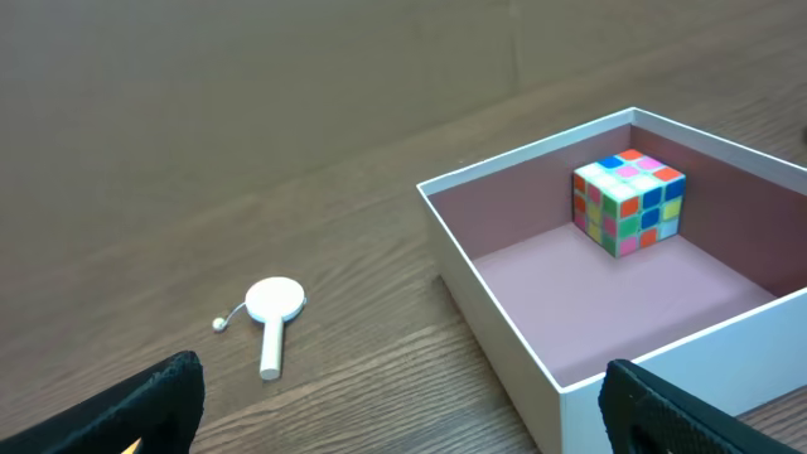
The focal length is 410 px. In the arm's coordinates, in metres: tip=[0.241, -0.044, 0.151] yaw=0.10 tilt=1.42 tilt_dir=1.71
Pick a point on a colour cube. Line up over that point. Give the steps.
Colour cube: at (628, 188)
Where the gripper would land: below the image
Offset right in the image ≈ 0.145 m
Offset up in the image ≈ 0.206 m
Image right, in the arm's axes = (cos(yaw), sin(yaw)) = (cos(0.10), sin(0.10)) = (0.995, 0.100)
Image up, in the arm's axes = (-sin(yaw), cos(yaw)) = (-0.100, 0.995)
Move = offset right * image right + offset up * image up = 0.145 * (0.995, 0.100) + 0.206 * (-0.100, 0.995) = (0.124, 0.219) m
New position = tip + move = (0.241, -0.044) + (0.124, 0.219) = (0.365, 0.175) m
Distance to move = sqrt(0.124^2 + 0.219^2) = 0.252 m
Lined up to begin with (within 0.02 m)? 0.252 >= 0.02, so no
